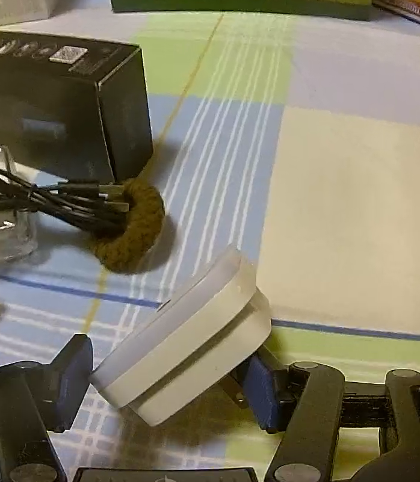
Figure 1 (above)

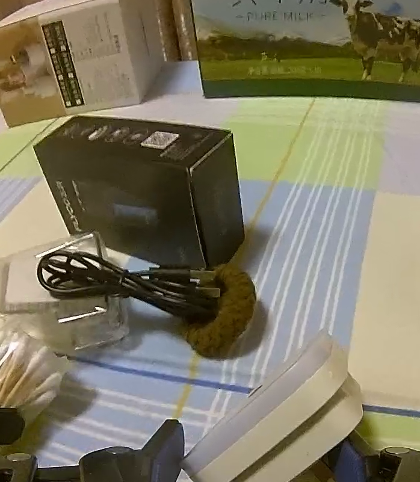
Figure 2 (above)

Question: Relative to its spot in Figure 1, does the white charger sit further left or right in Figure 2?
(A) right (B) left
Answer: A

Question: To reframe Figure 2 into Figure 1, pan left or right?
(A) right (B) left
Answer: A

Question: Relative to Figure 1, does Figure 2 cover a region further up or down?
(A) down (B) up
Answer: B

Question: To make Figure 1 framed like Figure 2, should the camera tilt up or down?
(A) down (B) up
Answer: B

